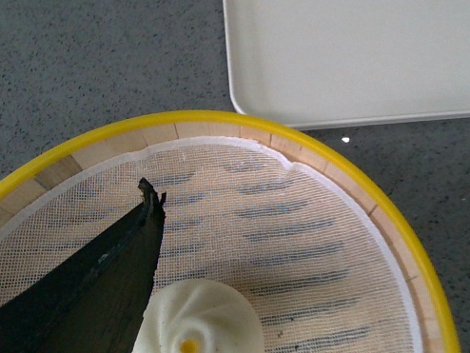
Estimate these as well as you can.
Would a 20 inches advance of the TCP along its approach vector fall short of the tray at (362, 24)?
No.

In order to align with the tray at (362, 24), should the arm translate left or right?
Right.

